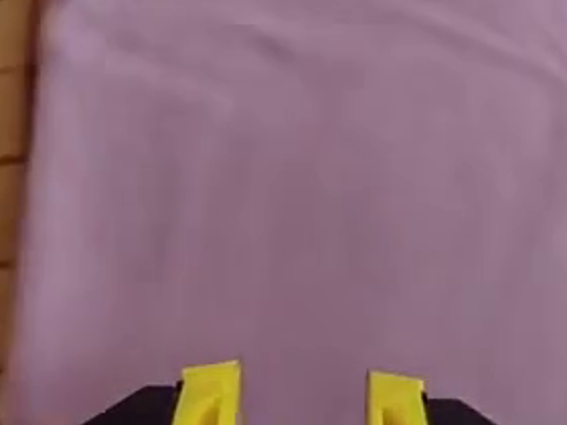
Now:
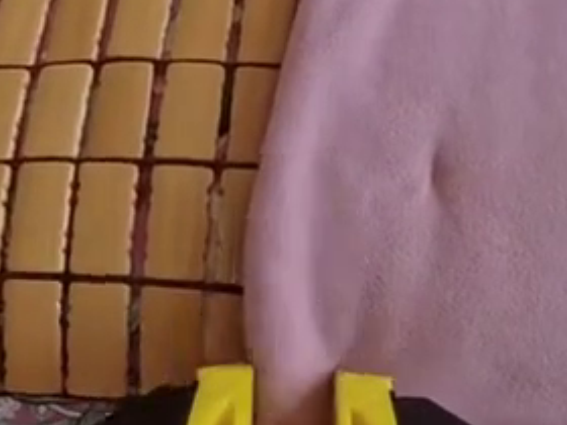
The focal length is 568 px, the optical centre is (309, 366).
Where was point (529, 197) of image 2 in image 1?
out of view
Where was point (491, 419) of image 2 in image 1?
out of view
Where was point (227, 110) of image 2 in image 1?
out of view
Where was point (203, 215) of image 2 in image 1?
out of view
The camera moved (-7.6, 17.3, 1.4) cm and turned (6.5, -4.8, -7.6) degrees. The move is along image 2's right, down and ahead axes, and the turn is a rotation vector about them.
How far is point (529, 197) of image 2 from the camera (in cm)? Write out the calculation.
Match in image 1: out of view, so can't triangulate
Depth by eye ≈ 17.0 cm
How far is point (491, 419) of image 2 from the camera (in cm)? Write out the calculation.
Match in image 1: out of view, so can't triangulate
Depth by eye ≈ 16.7 cm
